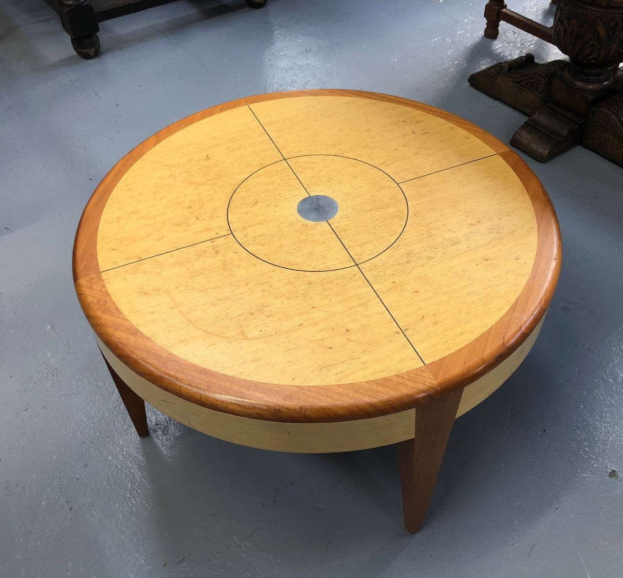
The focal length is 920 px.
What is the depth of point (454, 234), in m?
1.821
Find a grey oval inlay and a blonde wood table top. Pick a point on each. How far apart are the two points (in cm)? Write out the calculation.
Grey oval inlay: pixel (317, 208), depth ≈ 190.6 cm
Blonde wood table top: pixel (305, 280), depth ≈ 174.8 cm
Offset across the image ≈ 15.3 cm
Depth offset = 190.6 - 174.8 = 15.8 cm
Total distance = √(offset across the image² + depth offset²) = √(15.3² + 15.8²) = 22.0 cm
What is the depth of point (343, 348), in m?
1.628
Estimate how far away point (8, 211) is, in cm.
265.0
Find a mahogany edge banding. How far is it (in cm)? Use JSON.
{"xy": [316, 397], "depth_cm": 155.5}
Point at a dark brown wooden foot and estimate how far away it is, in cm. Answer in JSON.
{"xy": [425, 455], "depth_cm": 171.2}
